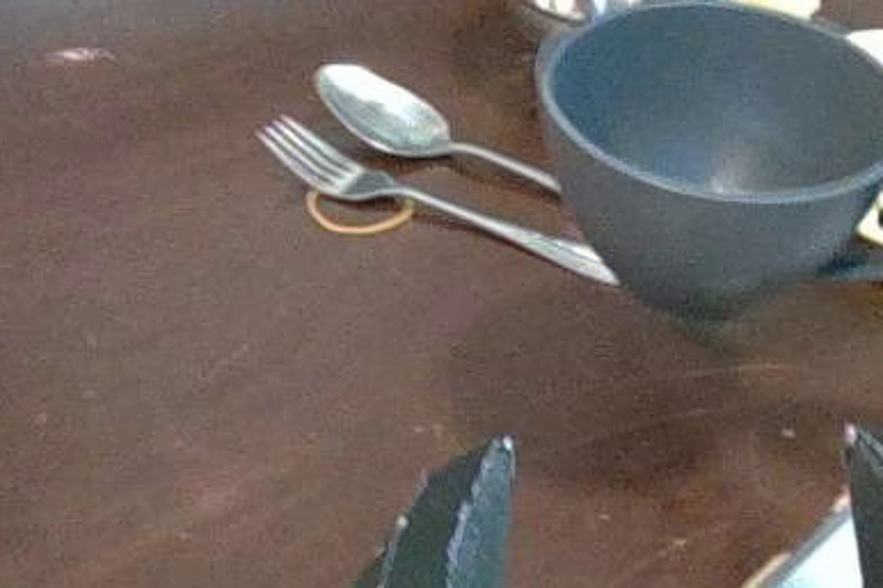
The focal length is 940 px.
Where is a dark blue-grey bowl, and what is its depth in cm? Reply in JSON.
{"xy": [726, 140], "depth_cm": 32.6}
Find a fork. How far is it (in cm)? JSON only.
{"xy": [309, 156], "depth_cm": 40.8}
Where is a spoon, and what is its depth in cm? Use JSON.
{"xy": [390, 117], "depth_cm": 41.6}
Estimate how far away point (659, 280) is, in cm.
28.3
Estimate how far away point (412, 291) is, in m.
0.34
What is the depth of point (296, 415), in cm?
29.2
